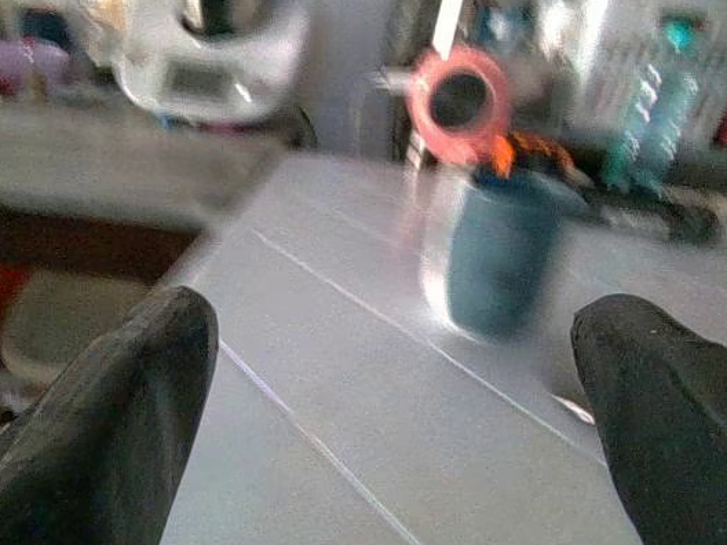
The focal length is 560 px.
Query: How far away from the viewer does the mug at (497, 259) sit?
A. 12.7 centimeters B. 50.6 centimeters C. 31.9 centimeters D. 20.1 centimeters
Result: C. 31.9 centimeters
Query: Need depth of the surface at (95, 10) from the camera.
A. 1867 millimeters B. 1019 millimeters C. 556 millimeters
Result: B. 1019 millimeters
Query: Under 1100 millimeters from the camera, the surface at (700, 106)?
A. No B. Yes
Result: B. Yes
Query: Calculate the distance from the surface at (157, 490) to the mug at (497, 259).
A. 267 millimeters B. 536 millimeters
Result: A. 267 millimeters
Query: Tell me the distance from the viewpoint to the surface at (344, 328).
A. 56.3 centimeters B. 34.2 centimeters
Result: B. 34.2 centimeters
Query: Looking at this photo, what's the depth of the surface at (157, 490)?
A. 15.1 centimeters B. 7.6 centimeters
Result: B. 7.6 centimeters
